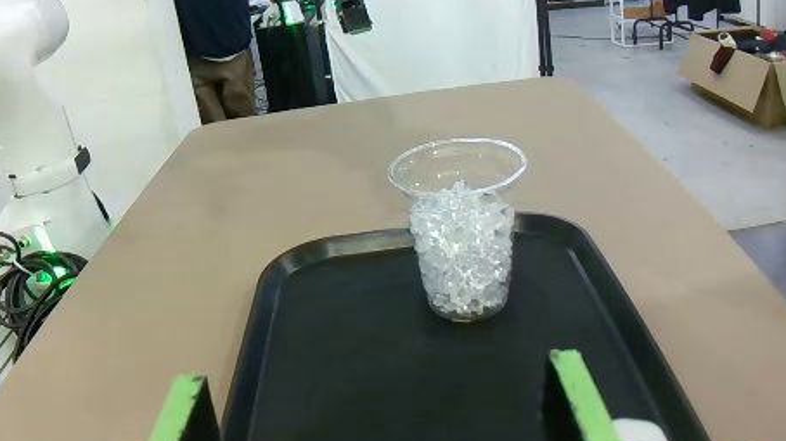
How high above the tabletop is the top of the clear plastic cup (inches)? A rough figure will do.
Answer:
Its top is 4 inches up.
